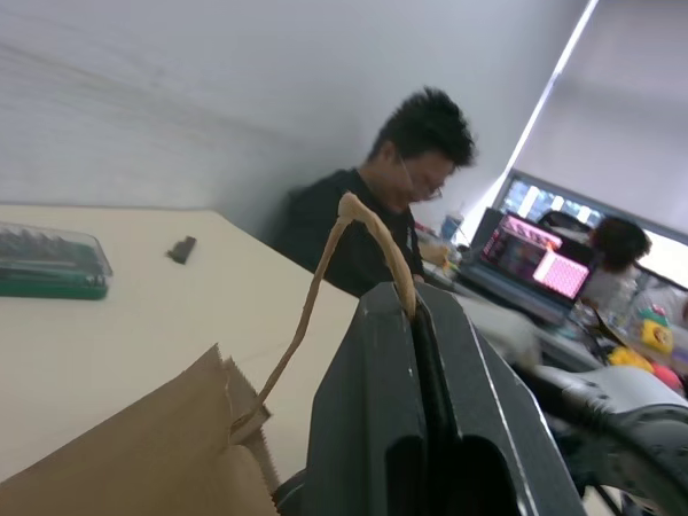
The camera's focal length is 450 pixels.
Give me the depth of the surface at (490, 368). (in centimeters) It's about 6.7 centimeters away.
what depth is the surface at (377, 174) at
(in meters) About 1.100 meters.
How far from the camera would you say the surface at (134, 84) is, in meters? About 0.729 meters.
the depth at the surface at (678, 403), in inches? Estimated at 8.9 inches.
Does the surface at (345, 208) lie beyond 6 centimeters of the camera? yes
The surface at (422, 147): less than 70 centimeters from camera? no
